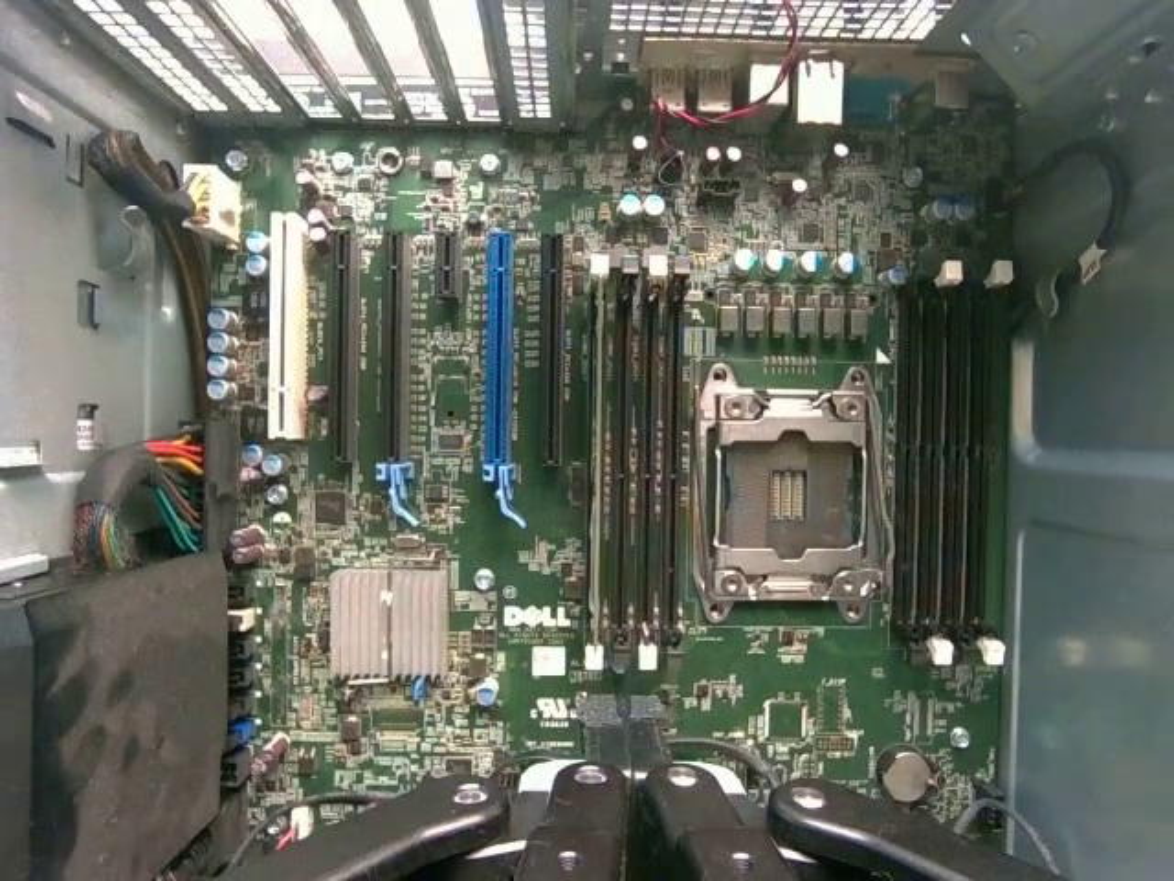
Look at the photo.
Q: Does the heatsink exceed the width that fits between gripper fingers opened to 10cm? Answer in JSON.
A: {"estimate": false}
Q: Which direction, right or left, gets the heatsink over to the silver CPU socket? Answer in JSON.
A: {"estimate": "right"}
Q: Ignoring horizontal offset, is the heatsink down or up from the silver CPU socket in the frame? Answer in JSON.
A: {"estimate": "down"}
